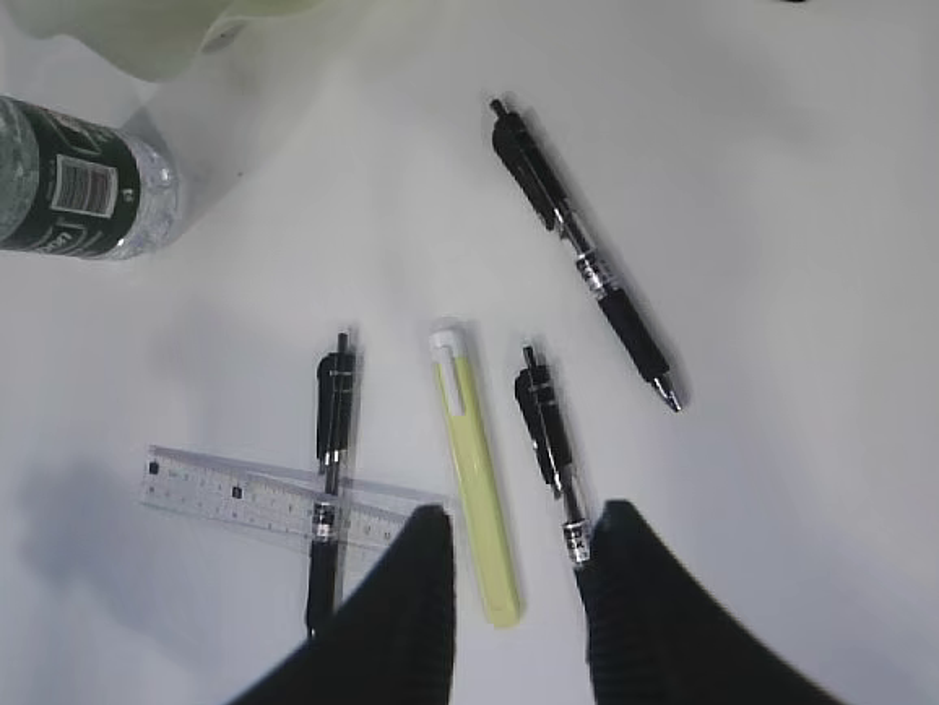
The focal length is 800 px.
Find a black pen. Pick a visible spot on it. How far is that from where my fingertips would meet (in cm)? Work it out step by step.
Where the fingertips would meet: pixel (515, 526), depth ≈ 12.1 cm
Black pen: pixel (514, 145), depth ≈ 32.5 cm
Forward = object depth − fingertip depth = 32.5 − 12.1 = 20.4 cm
Right of the fingertips ≈ -0.3 cm
Down from the fingertips ≈ -11.2 cm
Distance = √(forward² + right² + down²) = √(20.4² + (-0.3)² + (-11.2)²) = 23.3 cm
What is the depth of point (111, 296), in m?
0.392
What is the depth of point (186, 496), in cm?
38.3
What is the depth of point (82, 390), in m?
0.399
